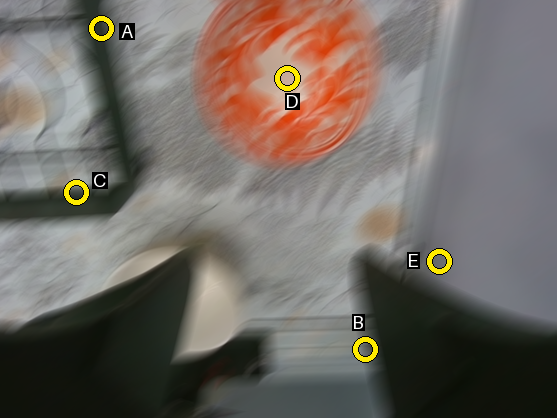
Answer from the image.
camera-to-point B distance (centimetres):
41
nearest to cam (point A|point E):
point A
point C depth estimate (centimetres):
29
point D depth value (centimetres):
26
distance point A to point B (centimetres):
41
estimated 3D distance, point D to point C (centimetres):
20
